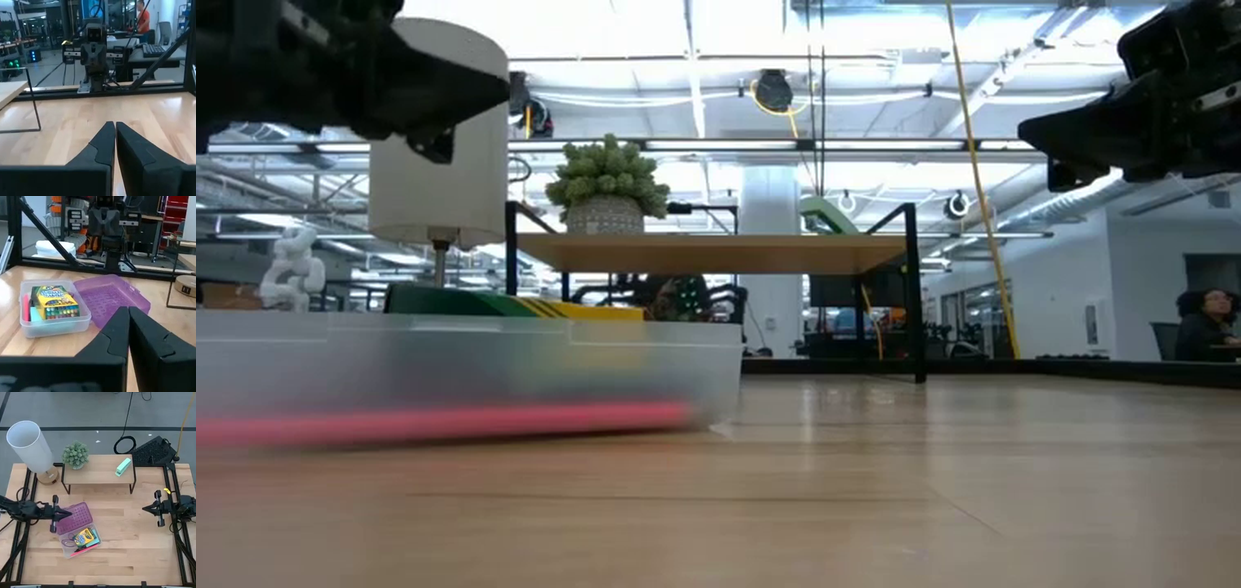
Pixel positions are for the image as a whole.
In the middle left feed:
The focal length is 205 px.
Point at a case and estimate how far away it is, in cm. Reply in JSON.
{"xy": [56, 322], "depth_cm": 37.0}
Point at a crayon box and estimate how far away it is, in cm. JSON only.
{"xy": [54, 301], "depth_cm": 41.0}
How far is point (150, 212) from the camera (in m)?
4.046
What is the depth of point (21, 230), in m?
0.724
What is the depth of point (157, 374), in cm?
6.1
